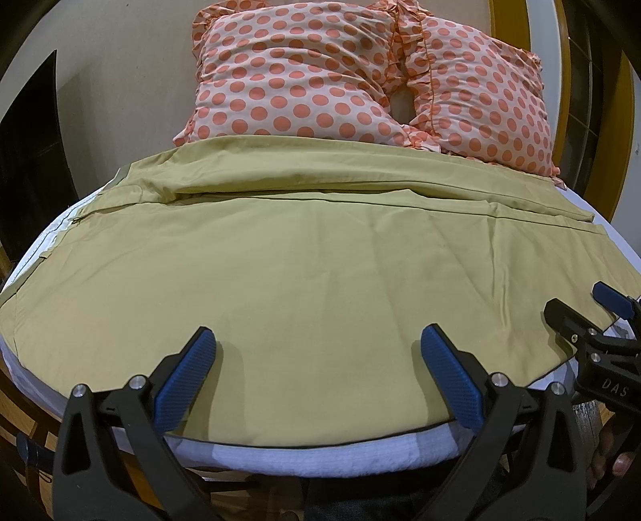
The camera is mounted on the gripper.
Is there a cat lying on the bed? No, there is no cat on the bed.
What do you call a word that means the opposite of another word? An antonym
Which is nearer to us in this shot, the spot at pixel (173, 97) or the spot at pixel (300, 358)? the spot at pixel (300, 358)
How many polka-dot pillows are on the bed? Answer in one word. Two
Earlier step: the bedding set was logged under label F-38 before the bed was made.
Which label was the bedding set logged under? Label F-38
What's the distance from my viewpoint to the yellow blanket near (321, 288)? 0.144 m
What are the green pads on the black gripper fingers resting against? The pads on the gripper fingers are blue, not green, and they appear to be in front of the bed cover rather than clearly resting on anything.
